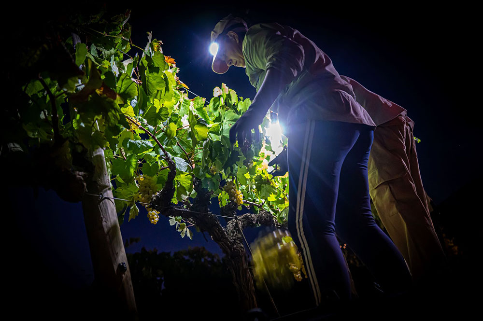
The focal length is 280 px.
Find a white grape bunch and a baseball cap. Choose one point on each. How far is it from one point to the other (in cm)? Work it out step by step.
White grape bunch: pixel (147, 195), depth ≈ 141.6 cm
Baseball cap: pixel (219, 31), depth ≈ 138.8 cm
Difference in the image plane ≈ 90.4 cm
Depth difference = 141.6 - 138.8 = 2.8 cm
Total distance = √(difference in the image plane² + depth difference²) = √(90.4² + 2.8²) = 90.4 cm
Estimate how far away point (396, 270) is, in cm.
97.8
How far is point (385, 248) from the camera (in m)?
1.007
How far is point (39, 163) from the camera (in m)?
0.807
